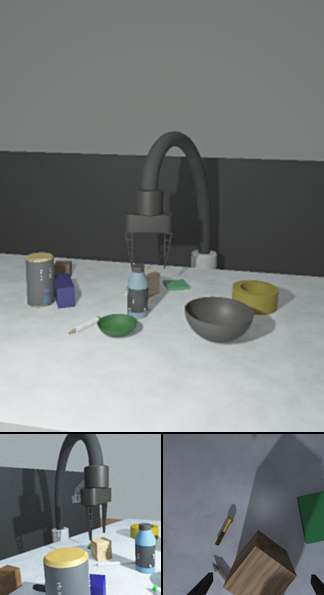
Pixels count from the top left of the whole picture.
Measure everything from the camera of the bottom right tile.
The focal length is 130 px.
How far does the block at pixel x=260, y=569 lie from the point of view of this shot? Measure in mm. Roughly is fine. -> The camera is 124 mm from the block at pixel x=260, y=569.
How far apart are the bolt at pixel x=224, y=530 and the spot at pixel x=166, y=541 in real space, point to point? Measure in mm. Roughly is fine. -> About 81 mm.
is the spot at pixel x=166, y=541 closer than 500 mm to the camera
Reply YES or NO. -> YES
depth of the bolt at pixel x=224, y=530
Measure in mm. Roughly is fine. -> 178 mm or so.
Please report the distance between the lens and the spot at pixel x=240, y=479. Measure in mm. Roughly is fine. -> Looks like 173 mm.
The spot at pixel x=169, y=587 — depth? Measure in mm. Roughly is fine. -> Close to 209 mm.
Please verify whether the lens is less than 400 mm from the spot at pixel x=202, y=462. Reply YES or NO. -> YES
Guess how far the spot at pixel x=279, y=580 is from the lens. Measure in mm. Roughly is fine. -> Depth: 123 mm.
